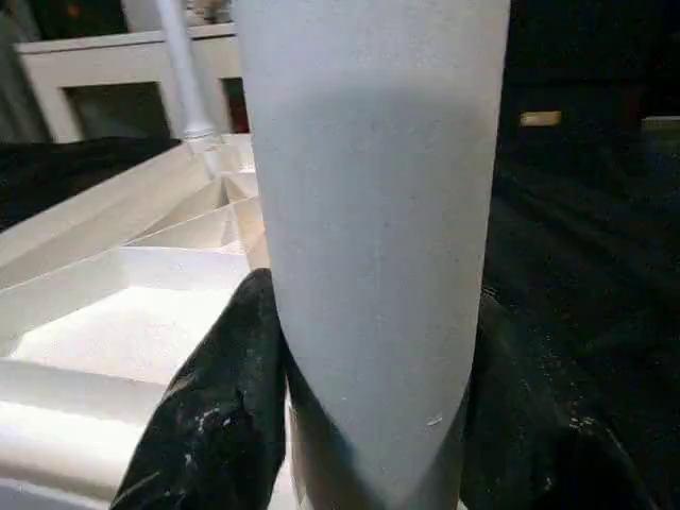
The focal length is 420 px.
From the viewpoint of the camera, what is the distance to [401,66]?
0.05 m

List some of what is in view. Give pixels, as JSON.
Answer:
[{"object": "tube", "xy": [372, 213]}]

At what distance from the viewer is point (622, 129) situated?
635 millimetres
